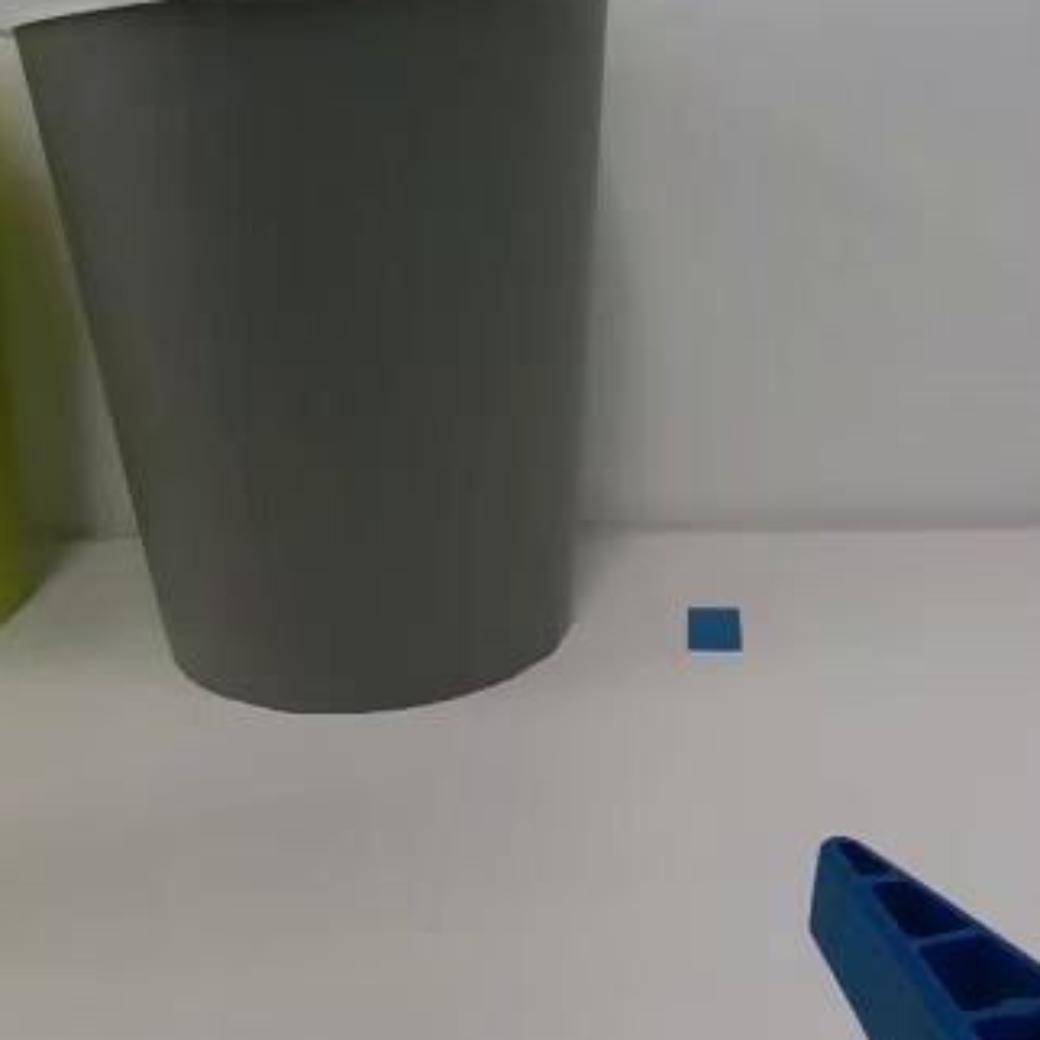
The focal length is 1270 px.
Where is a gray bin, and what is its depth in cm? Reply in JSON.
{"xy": [337, 314], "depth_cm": 37.4}
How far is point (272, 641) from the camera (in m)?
0.426
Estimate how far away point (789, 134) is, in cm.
49.8
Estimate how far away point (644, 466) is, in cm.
56.1
